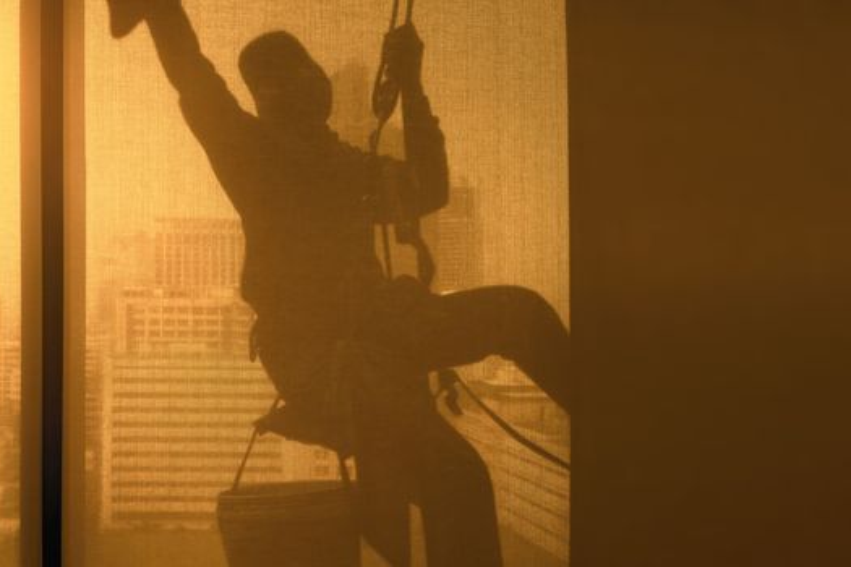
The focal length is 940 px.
The bucket handle near (253,443) has a depth from the camera of 2.1 m.
A string stretched from pixel (657,477) to the bucket handle near (253,443) would measure 0.9 m.
Seen from the camera, pixel (300,179) lies at a depth of 2.1 m.
Taking depth into account, pixel (610,449) and pixel (300,179) are 0.9 m apart.
